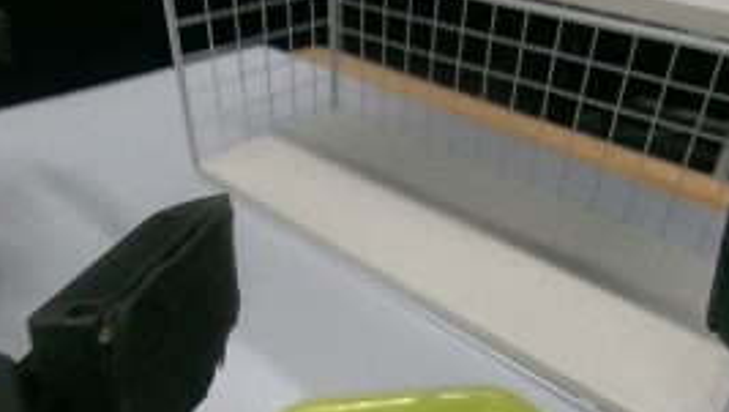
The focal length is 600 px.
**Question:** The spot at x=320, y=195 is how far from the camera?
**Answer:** 43.6 cm

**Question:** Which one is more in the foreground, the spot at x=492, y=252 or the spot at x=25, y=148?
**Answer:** The spot at x=492, y=252

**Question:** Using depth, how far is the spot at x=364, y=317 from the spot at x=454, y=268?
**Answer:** 6.3 cm

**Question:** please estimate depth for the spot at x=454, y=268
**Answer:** 36.3 cm

